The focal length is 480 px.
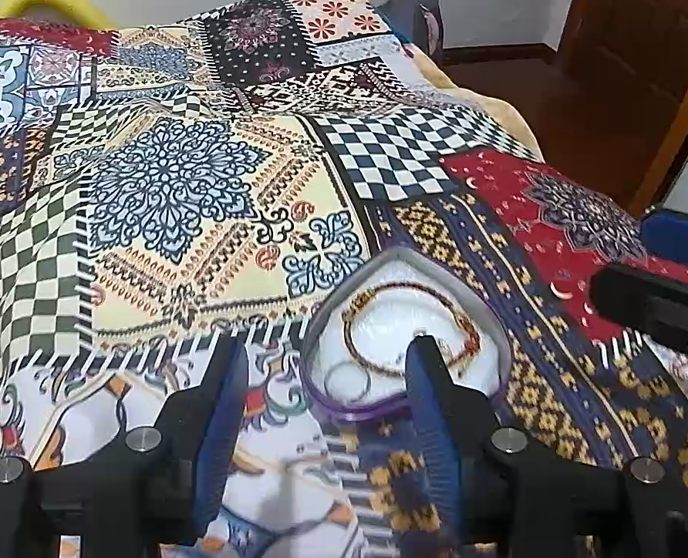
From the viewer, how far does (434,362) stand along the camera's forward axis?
11.0 centimetres

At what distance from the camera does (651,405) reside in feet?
0.721

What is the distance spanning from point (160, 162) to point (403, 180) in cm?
17.4

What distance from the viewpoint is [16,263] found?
26.6cm

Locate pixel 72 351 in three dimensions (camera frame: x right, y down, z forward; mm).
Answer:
(-143, 41, 220)

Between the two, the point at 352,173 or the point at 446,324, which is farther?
the point at 352,173

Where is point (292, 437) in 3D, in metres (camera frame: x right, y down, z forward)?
(-0.024, 0.078, 0.222)

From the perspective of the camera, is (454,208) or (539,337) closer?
(539,337)

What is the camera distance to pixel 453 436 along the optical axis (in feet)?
0.276

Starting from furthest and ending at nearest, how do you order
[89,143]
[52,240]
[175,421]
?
[89,143] → [52,240] → [175,421]

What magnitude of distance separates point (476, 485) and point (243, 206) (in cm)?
24.7

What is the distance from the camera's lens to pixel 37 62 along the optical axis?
41.8 centimetres

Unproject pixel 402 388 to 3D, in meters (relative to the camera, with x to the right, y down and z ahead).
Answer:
(0.027, 0.050, 0.214)

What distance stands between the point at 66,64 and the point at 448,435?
0.555 m

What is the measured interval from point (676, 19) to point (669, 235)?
1824 millimetres

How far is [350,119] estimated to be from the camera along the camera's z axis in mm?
382

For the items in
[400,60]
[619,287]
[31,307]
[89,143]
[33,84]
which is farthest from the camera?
[400,60]

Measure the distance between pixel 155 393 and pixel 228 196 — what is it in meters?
0.133

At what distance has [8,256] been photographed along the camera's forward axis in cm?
26.9

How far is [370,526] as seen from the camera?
190mm

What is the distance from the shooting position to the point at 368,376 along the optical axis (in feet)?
0.723

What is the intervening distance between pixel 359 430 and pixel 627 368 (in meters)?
0.158

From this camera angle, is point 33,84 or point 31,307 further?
point 33,84
